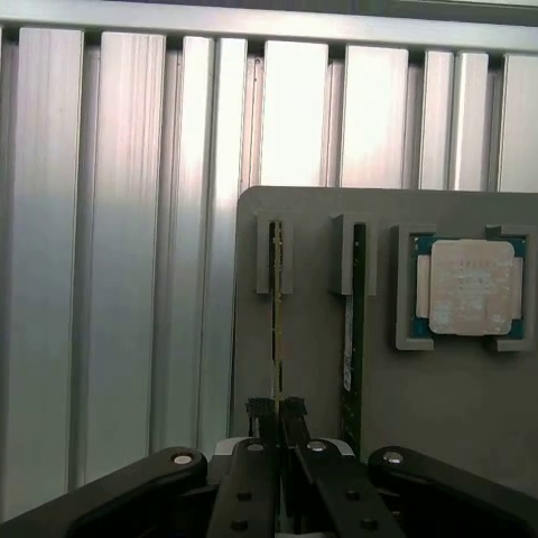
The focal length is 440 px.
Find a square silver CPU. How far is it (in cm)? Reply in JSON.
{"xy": [472, 286], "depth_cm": 19.7}
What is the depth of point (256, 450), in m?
0.109
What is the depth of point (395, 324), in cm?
20.3
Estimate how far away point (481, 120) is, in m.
0.219
